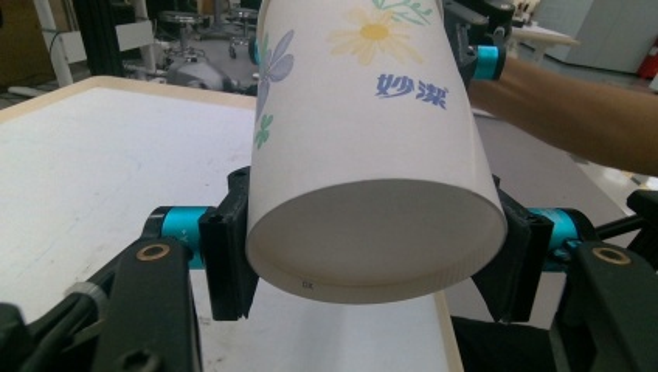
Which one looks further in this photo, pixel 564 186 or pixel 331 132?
pixel 564 186

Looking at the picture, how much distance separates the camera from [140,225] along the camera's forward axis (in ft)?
0.968

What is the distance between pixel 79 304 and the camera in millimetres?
64

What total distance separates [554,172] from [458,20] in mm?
2226

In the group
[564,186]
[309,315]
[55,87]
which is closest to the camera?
[309,315]

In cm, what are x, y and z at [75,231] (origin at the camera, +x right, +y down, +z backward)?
(-21.1, 3.9, -27.9)

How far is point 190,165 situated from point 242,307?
335 millimetres

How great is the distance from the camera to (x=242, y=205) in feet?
0.269

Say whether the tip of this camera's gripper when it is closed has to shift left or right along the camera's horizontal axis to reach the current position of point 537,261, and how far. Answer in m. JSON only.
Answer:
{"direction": "right", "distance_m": 0.037}

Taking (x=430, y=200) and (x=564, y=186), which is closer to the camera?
(x=430, y=200)

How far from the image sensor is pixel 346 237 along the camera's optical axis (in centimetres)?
7.3

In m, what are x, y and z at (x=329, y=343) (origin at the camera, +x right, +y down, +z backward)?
(0.001, 0.105, -0.220)

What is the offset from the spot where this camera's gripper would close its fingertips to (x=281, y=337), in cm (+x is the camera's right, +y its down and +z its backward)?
(-4.1, 9.4, -10.7)

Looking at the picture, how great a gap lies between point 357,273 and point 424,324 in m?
0.186

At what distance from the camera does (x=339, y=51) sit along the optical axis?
0.075m

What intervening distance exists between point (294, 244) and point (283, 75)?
0.040 metres

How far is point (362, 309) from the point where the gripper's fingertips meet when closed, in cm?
16.0

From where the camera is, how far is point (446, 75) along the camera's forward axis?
77mm

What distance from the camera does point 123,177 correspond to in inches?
13.77

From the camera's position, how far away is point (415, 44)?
0.077 metres

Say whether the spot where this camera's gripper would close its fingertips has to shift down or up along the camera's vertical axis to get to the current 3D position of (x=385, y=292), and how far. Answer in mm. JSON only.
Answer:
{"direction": "down", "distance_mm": 22}

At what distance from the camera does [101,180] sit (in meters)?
0.340

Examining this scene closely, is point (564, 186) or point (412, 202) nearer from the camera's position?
point (412, 202)

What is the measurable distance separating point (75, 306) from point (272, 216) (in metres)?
0.041

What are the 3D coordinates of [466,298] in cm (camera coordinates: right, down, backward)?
(42.9, 35.3, -103.6)

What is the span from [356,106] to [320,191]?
1.9cm

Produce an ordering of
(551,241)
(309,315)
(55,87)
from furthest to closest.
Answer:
(55,87)
(309,315)
(551,241)
